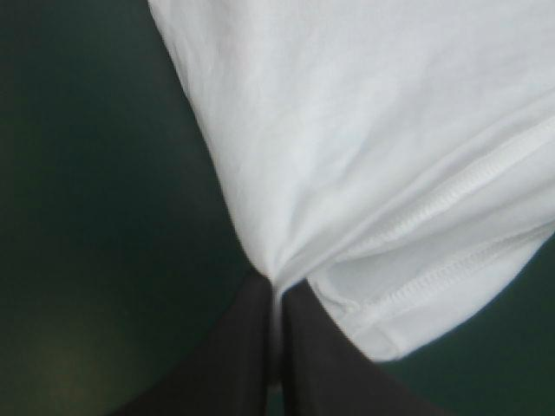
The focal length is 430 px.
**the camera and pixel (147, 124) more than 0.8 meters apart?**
Nope

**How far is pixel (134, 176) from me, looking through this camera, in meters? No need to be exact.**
0.32 meters

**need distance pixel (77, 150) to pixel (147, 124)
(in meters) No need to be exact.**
0.05 meters

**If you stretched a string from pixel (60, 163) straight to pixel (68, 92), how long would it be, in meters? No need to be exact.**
0.06 meters

